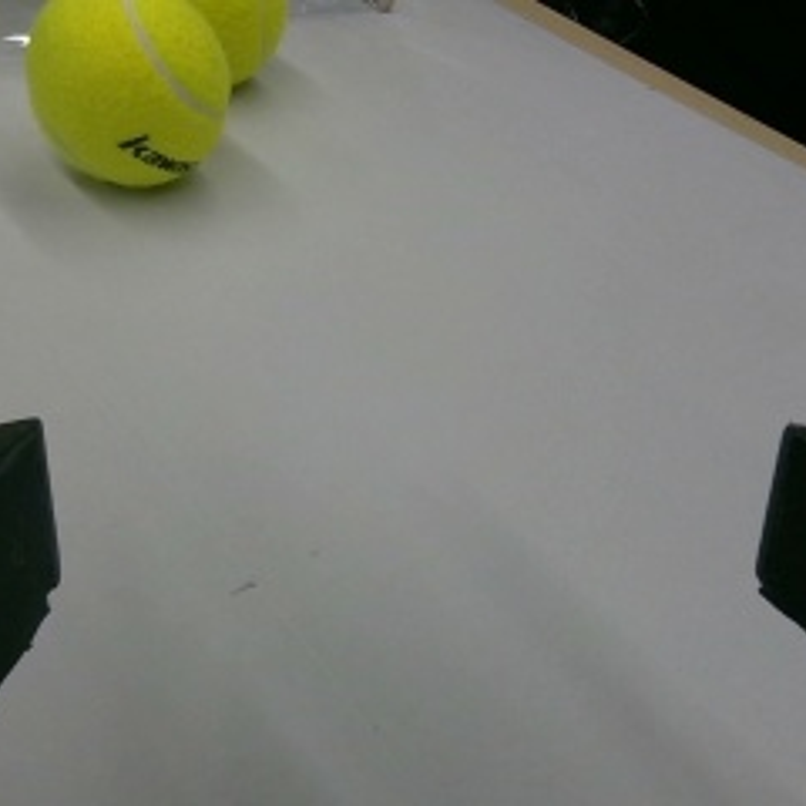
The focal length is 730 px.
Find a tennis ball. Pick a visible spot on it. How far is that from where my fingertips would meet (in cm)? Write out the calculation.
Where the fingertips would meet: pixel (402, 444), depth ~ 11.2 cm
Tennis ball: pixel (125, 62), depth ~ 21.9 cm
Ahead = object depth - fingertip depth = 21.9 - 11.2 = 10.7 cm
Right of the fingertips ~ -7.5 cm
Down from the fingertips ~ -10.9 cm
Total distance = sqrt(ahead**2 + right**2 + down**2) = sqrt(10.7**2 + (-7.5)**2 + (-10.9)**2) = 17.0 cm
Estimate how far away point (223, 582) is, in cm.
17.1
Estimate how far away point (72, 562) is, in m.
0.17
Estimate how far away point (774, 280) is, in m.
0.31
